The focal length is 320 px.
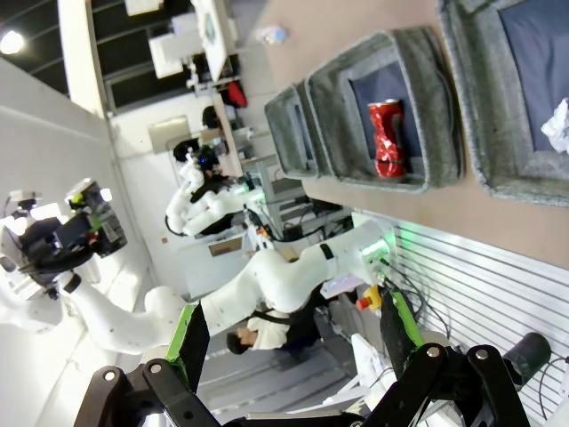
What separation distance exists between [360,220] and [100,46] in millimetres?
6306

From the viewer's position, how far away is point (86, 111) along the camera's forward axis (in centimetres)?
408.1

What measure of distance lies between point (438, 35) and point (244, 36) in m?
4.11

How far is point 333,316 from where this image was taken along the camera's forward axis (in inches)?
181.15

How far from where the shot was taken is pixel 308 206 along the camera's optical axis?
9.096 feet

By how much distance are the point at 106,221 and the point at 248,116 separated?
17.152 ft

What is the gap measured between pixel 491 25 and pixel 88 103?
240.74 inches

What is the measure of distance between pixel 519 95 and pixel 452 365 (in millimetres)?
316

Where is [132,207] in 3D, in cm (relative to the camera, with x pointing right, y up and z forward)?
(-281.3, 25.3, 561.3)

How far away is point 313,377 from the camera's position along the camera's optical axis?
4.22 m

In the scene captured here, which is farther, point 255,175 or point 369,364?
point 255,175

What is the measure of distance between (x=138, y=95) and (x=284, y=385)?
5.53 m

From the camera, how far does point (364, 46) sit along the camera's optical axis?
16.31 inches

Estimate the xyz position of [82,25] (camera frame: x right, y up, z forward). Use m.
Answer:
(-3.675, 3.582, 4.324)

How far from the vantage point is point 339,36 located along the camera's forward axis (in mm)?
563

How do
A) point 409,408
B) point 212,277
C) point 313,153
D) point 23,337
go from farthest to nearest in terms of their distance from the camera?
point 212,277 → point 23,337 → point 313,153 → point 409,408

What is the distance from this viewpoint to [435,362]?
8.5 centimetres

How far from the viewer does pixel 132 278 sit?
4.25 metres

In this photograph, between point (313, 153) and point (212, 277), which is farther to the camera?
point (212, 277)

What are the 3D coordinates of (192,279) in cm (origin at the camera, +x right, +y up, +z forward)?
(-178.3, -114.8, 616.5)

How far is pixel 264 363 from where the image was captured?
15.123 feet

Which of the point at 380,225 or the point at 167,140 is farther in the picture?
the point at 167,140

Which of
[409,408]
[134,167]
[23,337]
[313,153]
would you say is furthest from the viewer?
[134,167]
